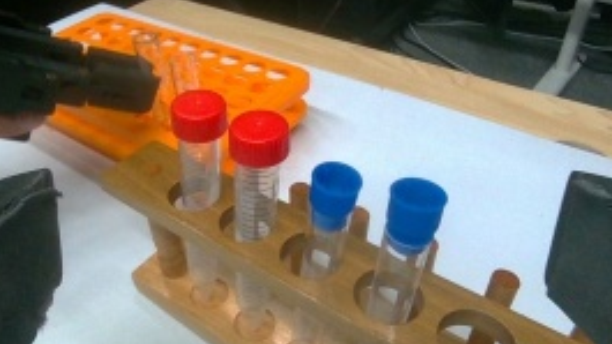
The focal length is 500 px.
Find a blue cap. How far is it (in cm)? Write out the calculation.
Position in the image: (336, 188)
Edges: (336, 162), (336, 229)
Size in pixels = 229 − 162 = 67 px
Physical size ≈ 2.2 cm
Depth = focal length × physical size ÷ size in pixels = 500 × 2.2 ÷ 67 = 16.4 cm
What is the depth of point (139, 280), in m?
0.271
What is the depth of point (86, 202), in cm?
34.6
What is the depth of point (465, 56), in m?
1.741
